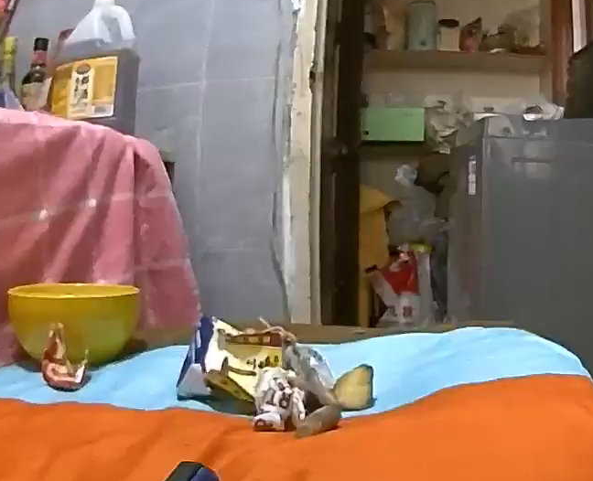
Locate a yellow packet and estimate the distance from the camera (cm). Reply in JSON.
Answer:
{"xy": [250, 359], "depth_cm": 39.3}

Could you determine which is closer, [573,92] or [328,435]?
[328,435]

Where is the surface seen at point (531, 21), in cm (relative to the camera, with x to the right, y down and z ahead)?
(93.0, -95.8, 210.9)

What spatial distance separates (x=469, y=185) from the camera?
4.524 feet

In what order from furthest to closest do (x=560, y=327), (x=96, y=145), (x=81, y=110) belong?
(x=560, y=327) → (x=81, y=110) → (x=96, y=145)

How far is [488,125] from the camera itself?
1.242 m

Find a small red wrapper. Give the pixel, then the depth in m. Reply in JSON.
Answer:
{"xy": [65, 364], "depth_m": 0.440}

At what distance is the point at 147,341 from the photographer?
58.1cm

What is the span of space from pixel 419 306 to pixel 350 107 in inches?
28.13

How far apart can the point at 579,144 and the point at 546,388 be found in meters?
1.094

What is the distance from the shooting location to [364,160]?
6.758 ft

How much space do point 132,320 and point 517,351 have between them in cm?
35.3

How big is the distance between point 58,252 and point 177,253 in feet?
0.911

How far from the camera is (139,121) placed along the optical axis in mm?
1014

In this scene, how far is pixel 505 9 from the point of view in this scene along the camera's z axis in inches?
83.86

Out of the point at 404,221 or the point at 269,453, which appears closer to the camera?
the point at 269,453

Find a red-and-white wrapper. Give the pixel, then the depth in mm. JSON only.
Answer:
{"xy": [277, 400], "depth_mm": 321}

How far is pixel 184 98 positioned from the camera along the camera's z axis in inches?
39.27

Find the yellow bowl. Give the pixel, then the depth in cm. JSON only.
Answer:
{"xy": [74, 318], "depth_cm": 47.2}

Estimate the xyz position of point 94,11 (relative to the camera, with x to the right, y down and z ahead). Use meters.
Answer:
(-0.348, -0.369, 0.826)

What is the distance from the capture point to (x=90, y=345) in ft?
1.594
